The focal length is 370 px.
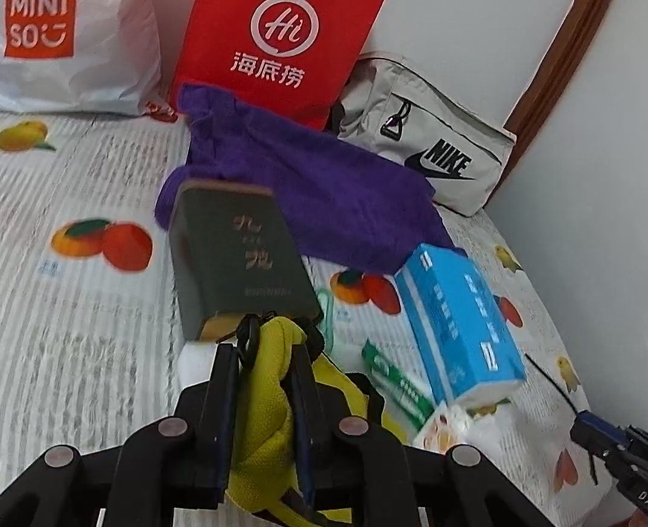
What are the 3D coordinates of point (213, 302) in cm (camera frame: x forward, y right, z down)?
(19.8, -6.1, 2.2)

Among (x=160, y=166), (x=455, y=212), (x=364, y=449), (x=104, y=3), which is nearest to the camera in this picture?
(x=364, y=449)

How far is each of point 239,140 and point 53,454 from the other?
0.43m

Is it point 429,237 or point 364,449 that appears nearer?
point 364,449

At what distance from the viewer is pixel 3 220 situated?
213mm

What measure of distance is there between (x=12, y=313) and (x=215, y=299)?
14.3 cm

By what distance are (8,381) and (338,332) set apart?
0.833ft

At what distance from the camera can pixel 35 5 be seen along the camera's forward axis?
203 mm

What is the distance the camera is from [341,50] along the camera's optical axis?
0.44m

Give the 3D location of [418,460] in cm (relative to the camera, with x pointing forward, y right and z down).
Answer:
(7.6, 2.4, 4.5)

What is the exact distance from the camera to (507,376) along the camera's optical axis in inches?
11.46

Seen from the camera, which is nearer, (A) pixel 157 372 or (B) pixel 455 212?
(A) pixel 157 372

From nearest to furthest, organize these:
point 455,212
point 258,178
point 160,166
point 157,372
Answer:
point 157,372 < point 160,166 < point 258,178 < point 455,212

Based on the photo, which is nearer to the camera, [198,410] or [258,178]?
[198,410]

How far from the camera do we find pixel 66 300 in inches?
8.16

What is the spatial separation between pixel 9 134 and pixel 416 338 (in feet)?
1.55

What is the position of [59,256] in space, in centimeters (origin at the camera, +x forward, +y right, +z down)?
(22.5, -19.5, -0.5)

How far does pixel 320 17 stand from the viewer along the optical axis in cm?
39.4

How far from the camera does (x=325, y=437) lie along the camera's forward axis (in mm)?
77

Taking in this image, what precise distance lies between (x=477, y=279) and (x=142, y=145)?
1.274 ft

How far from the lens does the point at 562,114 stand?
0.67 m

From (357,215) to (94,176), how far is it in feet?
0.97

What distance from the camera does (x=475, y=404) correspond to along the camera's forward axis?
1.044 ft
